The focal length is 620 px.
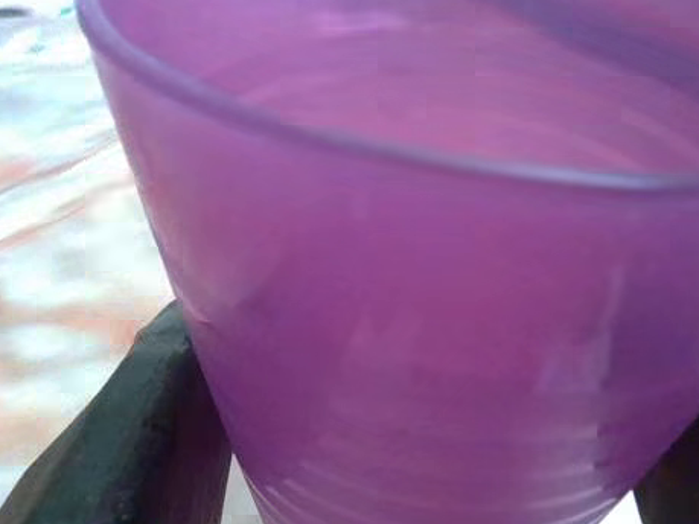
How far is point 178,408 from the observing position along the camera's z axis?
0.215 ft

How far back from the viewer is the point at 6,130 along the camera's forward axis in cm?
34.1

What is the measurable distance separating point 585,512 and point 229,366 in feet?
0.144

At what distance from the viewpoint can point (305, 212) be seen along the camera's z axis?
0.154ft

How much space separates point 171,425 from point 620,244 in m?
0.047

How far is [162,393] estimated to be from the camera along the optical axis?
0.065 meters

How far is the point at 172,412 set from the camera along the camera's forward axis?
6.5cm

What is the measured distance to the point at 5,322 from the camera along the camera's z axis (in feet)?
0.639

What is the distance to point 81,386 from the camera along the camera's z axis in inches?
6.70

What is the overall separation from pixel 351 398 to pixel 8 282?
0.649ft

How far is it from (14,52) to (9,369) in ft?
1.341

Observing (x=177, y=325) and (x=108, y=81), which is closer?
(x=108, y=81)

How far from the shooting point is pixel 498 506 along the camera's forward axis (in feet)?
0.195

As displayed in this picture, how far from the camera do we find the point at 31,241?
238mm

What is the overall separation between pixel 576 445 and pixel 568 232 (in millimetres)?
24

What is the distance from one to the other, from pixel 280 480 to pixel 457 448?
0.024 metres

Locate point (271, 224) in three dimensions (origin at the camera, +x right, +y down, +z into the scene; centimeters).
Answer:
(-0.6, -0.3, 4.9)

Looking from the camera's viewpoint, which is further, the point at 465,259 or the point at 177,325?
the point at 177,325

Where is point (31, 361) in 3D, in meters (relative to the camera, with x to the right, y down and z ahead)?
(-0.091, 0.029, 0.178)

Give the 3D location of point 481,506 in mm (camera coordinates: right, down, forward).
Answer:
(13, 24, 59)
